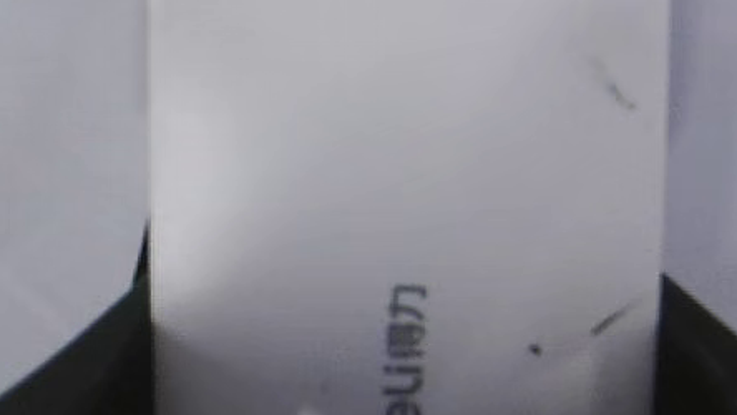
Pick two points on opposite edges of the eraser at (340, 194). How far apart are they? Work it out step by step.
True size ≈ 6.0 cm
Edges: (150, 194), (663, 194)
Size in pixels = 663 − 150 = 513 px
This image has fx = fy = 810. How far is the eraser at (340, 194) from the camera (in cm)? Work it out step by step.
Depth = focal length × true size ÷ size in pixels = 810 × 6.0 ÷ 513 = 9.5 cm
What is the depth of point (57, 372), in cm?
8.7
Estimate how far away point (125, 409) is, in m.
0.089
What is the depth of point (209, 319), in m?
0.097
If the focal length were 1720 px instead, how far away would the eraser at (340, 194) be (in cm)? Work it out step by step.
Depth = focal length × true size ÷ size in pixels = 1720 × 6.0 ÷ 513 = 20.1 cm
